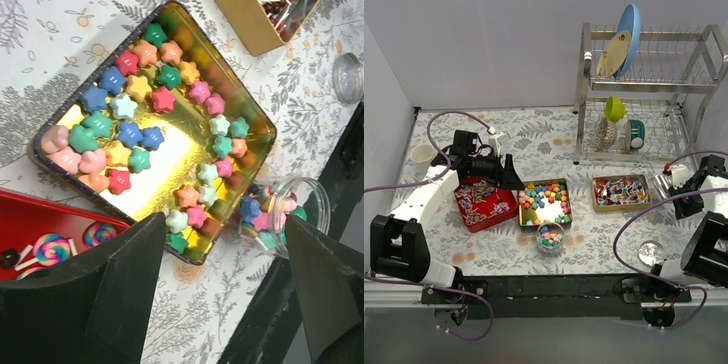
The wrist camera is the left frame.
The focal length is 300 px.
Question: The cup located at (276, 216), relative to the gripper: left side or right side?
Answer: right

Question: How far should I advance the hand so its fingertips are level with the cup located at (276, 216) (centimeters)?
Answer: 8.1

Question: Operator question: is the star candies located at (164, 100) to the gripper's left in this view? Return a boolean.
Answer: true

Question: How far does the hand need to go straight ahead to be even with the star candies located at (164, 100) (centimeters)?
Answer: 15.9

